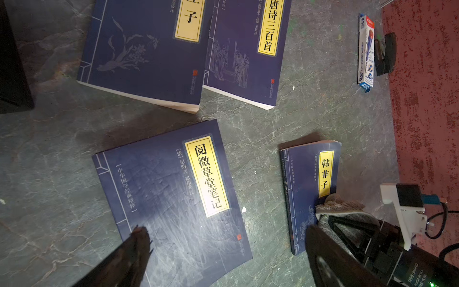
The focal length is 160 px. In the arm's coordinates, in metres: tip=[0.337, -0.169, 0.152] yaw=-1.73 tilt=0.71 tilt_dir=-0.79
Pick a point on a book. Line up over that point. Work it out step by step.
Book: at (165, 176)
Going straight down, the gripper lands at: (188, 197)
Gap right in the image: about -0.025 m
Gap up in the image: about 0.023 m
Image right, in the arm's axes = (cos(yaw), sin(yaw)) = (cos(-1.73), sin(-1.73)) = (-0.159, -0.987)
Image up, in the arm's axes = (-sin(yaw), cos(yaw)) = (0.987, -0.159)
Move = gap right * image right + gap up * image up = -0.025 * (-0.159, -0.987) + 0.023 * (0.987, -0.159) = (0.027, 0.021) m
Goal = tip + move = (0.337, -0.169) + (0.027, 0.021) = (0.364, -0.148) m
Length of the move = sqrt(0.027^2 + 0.021^2) = 0.034 m
Lined up before moving (within 0.02 m)? 0.034 >= 0.02, so no
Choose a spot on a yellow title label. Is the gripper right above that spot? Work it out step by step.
Yellow title label: at (199, 147)
Going straight down, the gripper lands at: (188, 197)
Gap right in the image: about 0.010 m
Gap up in the image: about 0.052 m
Image right, in the arm's axes = (cos(yaw), sin(yaw)) = (cos(-1.73), sin(-1.73)) = (-0.159, -0.987)
Image up, in the arm's axes = (-sin(yaw), cos(yaw)) = (0.987, -0.159)
Move = gap right * image right + gap up * image up = 0.010 * (-0.159, -0.987) + 0.052 * (0.987, -0.159) = (0.050, -0.018) m
Goal = tip + move = (0.337, -0.169) + (0.050, -0.018) = (0.387, -0.187) m
Length of the move = sqrt(0.050^2 + (-0.018)^2) = 0.053 m
Lined up (within 0.02 m)? 0.053 >= 0.02, so no
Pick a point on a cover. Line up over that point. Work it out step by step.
Cover: at (144, 57)
Going straight down, the gripper lands at: (188, 197)
Gap right in the image: about -0.050 m
Gap up in the image: about 0.154 m
Image right, in the arm's axes = (cos(yaw), sin(yaw)) = (cos(-1.73), sin(-1.73)) = (-0.159, -0.987)
Image up, in the arm's axes = (-sin(yaw), cos(yaw)) = (0.987, -0.159)
Move = gap right * image right + gap up * image up = -0.050 * (-0.159, -0.987) + 0.154 * (0.987, -0.159) = (0.160, 0.025) m
Goal = tip + move = (0.337, -0.169) + (0.160, 0.025) = (0.497, -0.144) m
Length of the move = sqrt(0.160^2 + 0.025^2) = 0.162 m
Lined up before moving (within 0.02 m)? 0.162 >= 0.02, so no
